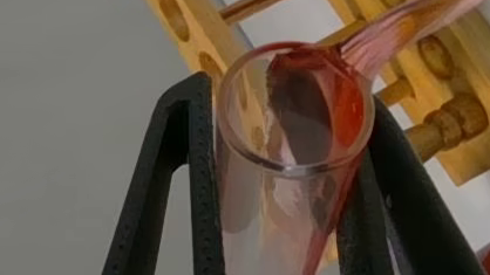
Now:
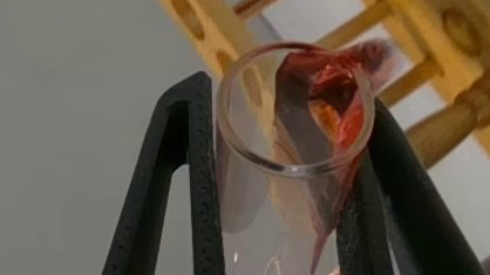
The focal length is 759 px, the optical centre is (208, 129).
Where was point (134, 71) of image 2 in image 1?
[110, 71]
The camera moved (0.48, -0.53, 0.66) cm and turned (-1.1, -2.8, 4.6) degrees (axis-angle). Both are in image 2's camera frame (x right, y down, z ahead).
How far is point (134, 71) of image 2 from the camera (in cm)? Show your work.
In image 1: (110, 71)
Lens distortion: small
With the camera's turn undone = (110, 71) rotated by (1.1, 2.8, -4.6) degrees = (142, 63)
Disparity in x = 142 − 134 = 8 px, too small to triangulate
Estimated depth ≈ 46.4 cm
